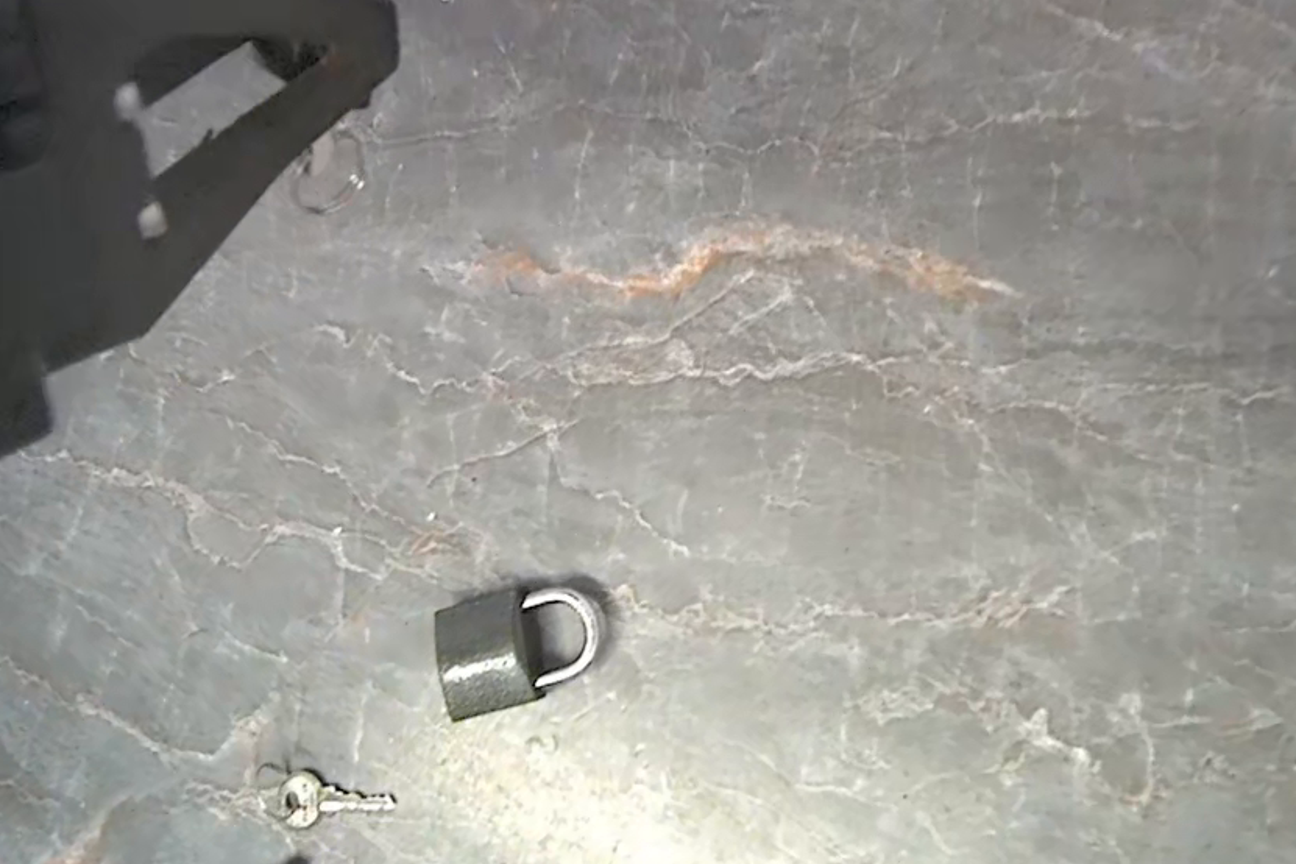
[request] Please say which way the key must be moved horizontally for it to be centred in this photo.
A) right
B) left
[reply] A)
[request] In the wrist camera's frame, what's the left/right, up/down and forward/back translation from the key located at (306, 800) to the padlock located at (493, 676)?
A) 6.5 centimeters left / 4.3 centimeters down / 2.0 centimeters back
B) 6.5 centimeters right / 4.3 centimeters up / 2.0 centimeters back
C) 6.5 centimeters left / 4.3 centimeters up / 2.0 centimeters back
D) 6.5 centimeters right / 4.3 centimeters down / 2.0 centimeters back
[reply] B)
